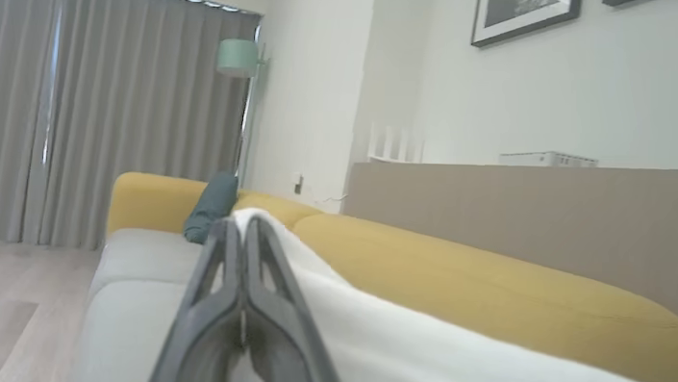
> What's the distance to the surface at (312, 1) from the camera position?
2.77 meters.
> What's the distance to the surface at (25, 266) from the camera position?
2.50 meters.
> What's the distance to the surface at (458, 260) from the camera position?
0.97 meters.
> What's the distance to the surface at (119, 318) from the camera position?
1.08 meters.
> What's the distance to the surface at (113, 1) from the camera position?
3.28 meters.
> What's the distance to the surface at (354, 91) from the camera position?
2.07 meters.
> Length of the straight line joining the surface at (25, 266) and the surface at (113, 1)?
2.05 meters.
